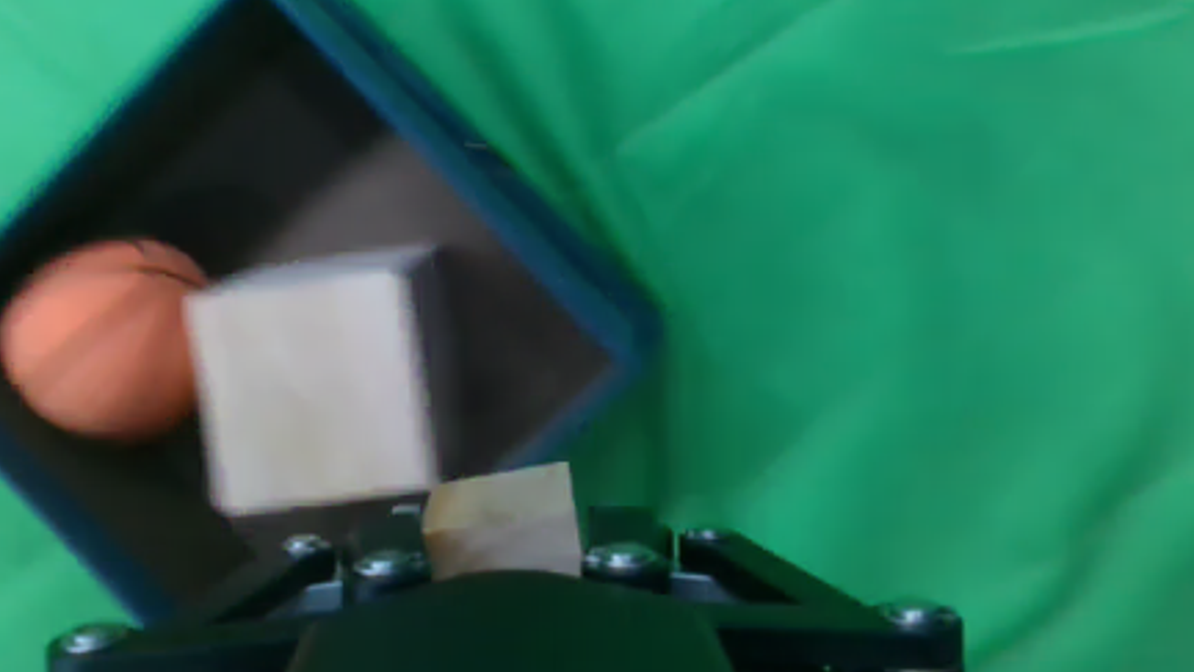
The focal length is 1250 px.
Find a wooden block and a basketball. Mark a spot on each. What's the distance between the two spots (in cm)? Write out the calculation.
Wooden block: pixel (316, 385), depth: about 33.3 cm
Basketball: pixel (92, 341), depth: about 34.1 cm
Offset in the image plane: about 6.3 cm
Depth offset = 34.1 - 33.3 = 0.8 cm
Straight-line distance = sqrt(offset in the image plane^2 + depth offset^2) = sqrt(6.3^2 + 0.8^2) = 6.4 cm
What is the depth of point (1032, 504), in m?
0.38
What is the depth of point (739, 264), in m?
0.38
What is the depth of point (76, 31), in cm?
39.9
